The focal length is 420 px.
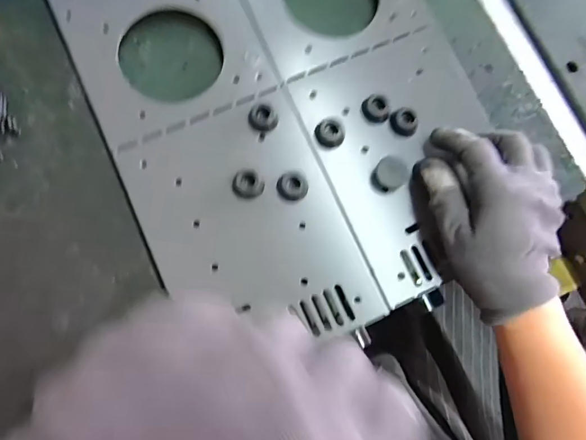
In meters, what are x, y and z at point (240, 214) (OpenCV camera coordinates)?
(-0.042, -0.004, 0.333)

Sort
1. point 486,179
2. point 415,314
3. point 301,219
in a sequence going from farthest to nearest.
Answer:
point 415,314
point 301,219
point 486,179

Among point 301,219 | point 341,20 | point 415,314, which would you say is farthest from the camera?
point 415,314

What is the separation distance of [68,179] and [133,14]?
0.487 ft

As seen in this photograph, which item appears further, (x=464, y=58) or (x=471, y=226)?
(x=464, y=58)

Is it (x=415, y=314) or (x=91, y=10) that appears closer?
(x=91, y=10)

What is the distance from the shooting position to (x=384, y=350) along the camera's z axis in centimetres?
46.3

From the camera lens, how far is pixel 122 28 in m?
0.351

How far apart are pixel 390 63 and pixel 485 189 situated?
0.470 ft

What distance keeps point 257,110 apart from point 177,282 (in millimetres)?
150

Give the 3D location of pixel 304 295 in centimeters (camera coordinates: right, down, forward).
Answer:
(0.9, 5.9, 32.5)

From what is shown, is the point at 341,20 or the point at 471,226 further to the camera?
the point at 341,20

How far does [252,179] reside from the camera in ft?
1.065

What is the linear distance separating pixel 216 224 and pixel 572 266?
361mm

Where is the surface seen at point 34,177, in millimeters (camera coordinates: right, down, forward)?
(-210, -34, 340)

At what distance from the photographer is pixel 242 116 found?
0.346 meters

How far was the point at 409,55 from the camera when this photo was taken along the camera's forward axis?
1.197 feet

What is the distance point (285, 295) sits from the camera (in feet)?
1.066

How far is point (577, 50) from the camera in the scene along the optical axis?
1.294ft

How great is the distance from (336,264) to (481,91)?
20.9 centimetres

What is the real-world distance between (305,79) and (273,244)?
143 millimetres

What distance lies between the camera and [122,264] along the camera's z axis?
1.098 feet

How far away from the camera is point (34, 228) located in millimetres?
334
